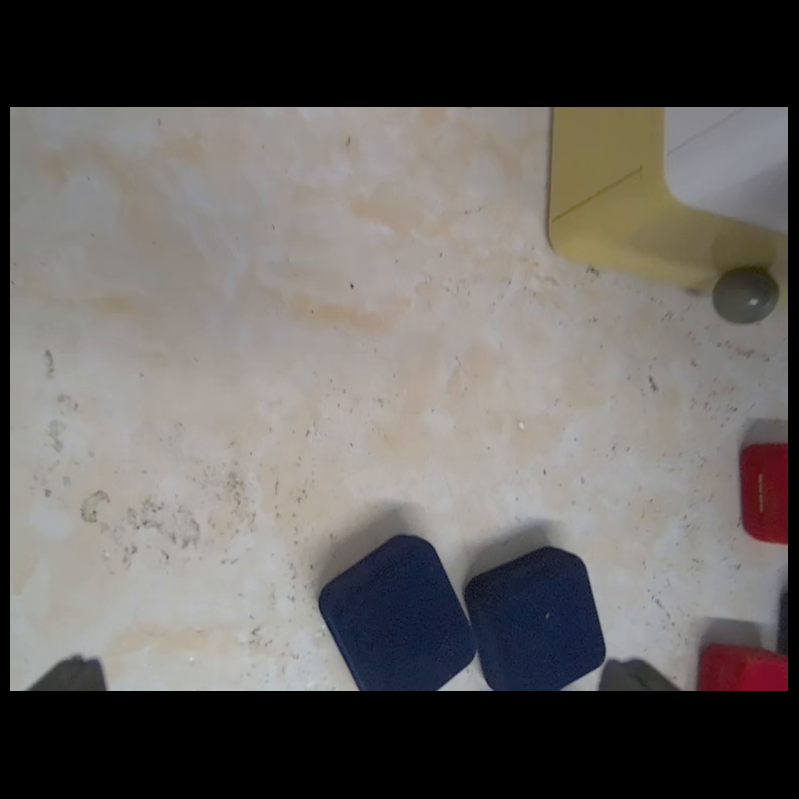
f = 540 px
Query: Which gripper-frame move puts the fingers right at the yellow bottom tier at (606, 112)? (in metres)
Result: right: 0.129; up: 0.076; forward: 0.218
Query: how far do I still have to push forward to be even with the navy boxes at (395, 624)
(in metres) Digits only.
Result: 0.094
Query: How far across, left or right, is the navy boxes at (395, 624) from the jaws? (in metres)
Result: right: 0.025
